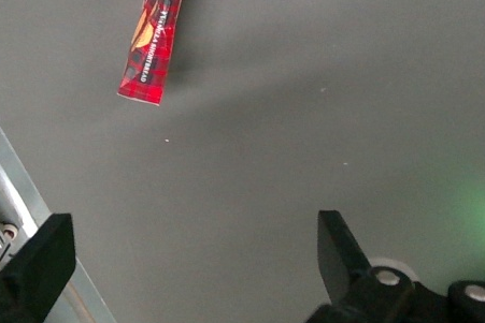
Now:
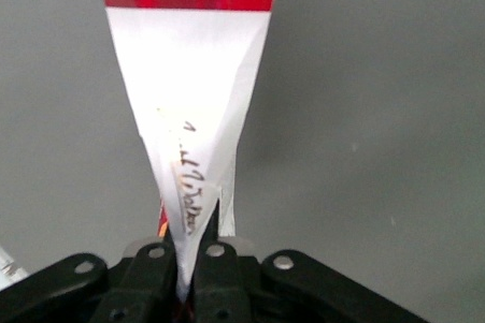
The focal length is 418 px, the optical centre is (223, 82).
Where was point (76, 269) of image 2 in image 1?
on the gripper
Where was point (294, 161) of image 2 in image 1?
[271, 95]
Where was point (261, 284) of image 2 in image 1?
on the gripper
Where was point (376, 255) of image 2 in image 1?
[327, 195]
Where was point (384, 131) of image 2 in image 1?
[348, 81]
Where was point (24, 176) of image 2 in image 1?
[42, 68]
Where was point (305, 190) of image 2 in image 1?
[276, 123]
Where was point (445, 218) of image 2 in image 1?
[388, 170]
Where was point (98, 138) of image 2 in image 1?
[112, 45]
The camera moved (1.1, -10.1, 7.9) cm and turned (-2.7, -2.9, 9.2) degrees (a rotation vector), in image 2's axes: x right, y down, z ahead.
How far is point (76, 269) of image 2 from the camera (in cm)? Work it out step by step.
Match in image 1: it moves with the camera, so can't triangulate
Depth ~ 10.6 cm
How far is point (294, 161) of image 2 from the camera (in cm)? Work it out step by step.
Match in image 1: (271, 95)
Lens distortion: small
With the camera's turn undone = (271, 95) rotated by (2.7, 2.9, -9.2) degrees = (292, 66)
Disparity in y = 66 - 161 = -95 px
Pixels from centre = 66 - 82 = -16 px
Depth = (focal length * move down - pixels from centre * move ahead) / disparity = (418 * (-10.1) - (-16) * 7.9) / (-95) = (-4221.8 - (-126.4)) / (-95) = -4095.4 / (-95) = 43.1 cm
